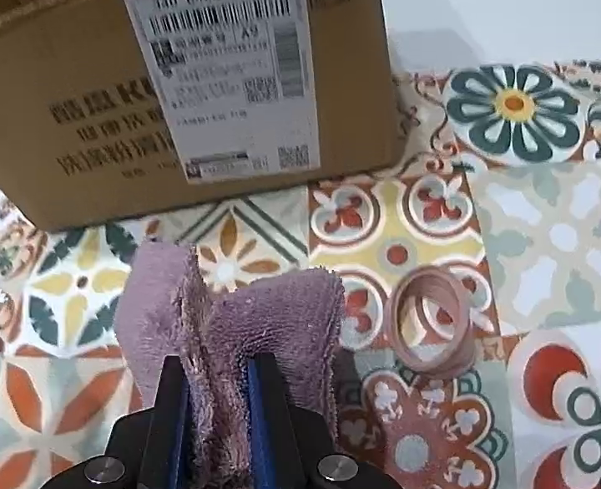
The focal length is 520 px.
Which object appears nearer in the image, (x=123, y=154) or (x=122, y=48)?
(x=122, y=48)

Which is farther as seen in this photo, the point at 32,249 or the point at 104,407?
the point at 32,249

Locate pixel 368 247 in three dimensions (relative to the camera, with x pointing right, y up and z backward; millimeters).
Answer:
(35, -1, -262)

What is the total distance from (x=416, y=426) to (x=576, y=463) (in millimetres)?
76

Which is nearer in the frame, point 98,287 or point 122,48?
point 122,48

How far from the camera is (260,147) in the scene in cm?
26.1

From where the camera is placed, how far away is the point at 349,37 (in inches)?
8.31

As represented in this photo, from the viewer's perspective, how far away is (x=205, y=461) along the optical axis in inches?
4.48

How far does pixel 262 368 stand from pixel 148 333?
0.04 m

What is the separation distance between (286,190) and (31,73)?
0.502 feet

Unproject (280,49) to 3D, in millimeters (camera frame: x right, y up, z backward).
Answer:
(-7, 84, -213)

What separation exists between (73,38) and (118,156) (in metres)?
0.08

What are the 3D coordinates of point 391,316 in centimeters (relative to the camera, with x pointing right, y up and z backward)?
(4.0, -3.1, -22.0)

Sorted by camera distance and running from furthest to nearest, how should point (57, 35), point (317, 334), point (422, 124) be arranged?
point (422, 124)
point (57, 35)
point (317, 334)

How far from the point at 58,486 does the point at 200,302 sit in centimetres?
7.0

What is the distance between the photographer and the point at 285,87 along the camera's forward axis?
0.754 feet

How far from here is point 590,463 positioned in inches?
7.16

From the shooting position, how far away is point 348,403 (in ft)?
0.72

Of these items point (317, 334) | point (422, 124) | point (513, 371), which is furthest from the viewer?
point (422, 124)

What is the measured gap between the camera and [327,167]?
0.28m

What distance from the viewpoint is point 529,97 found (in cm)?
29.8

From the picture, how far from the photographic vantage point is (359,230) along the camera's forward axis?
0.27 m

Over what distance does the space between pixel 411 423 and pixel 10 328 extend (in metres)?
0.23
